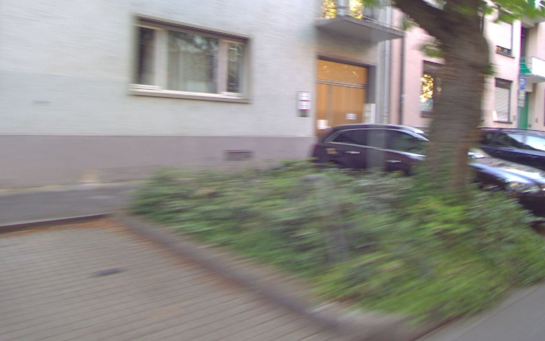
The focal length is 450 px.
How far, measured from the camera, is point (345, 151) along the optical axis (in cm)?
891

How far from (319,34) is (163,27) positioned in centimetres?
474

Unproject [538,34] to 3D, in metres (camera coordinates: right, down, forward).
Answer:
(13.82, -6.80, 23.44)

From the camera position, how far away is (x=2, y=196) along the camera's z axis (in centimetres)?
674

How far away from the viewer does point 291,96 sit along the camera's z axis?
1172 cm

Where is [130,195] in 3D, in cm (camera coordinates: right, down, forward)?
(-207, 35, 650)

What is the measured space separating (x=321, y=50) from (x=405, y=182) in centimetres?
783

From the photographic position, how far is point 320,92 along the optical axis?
12.9m

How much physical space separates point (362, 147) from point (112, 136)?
15.7ft

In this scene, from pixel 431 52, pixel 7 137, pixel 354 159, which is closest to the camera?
pixel 431 52

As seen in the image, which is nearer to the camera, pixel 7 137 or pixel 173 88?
pixel 7 137

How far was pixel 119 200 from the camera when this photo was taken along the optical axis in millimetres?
6918

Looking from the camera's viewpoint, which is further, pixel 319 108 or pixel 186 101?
pixel 319 108

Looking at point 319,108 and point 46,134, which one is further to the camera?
point 319,108

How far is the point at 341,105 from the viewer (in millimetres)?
16024

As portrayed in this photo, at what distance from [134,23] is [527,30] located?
72.7 ft

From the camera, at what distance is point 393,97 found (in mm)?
14687

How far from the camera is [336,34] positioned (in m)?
12.8

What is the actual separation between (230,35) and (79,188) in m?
4.85

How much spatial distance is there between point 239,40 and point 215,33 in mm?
759

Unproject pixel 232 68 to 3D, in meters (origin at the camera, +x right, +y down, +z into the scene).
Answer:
(-1.29, -3.18, 14.26)

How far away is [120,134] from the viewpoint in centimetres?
860

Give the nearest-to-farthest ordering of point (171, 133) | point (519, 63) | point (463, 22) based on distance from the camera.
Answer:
point (463, 22) → point (171, 133) → point (519, 63)
